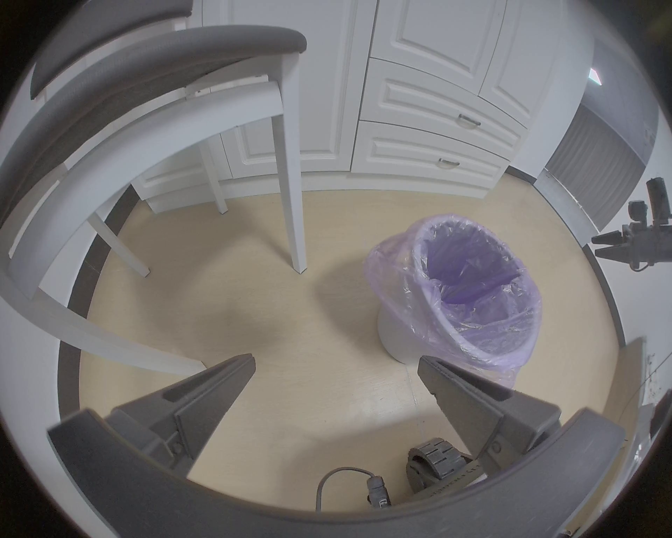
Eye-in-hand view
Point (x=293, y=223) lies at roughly 30.6 cm from the camera.
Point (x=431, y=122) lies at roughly 44.9 cm from the camera.
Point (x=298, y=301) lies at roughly 41.4 cm from the camera.
